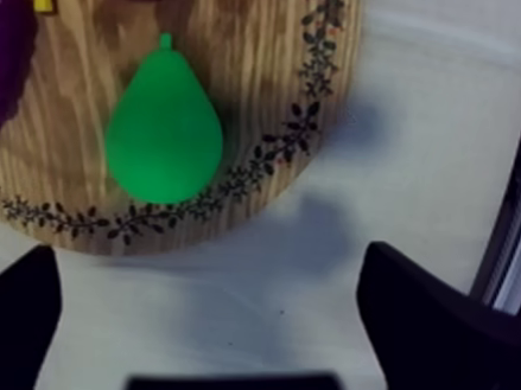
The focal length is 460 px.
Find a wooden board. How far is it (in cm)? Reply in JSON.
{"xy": [258, 16], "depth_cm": 26.6}
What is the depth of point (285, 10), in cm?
25.9
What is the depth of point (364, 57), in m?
0.27
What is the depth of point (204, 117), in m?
0.25
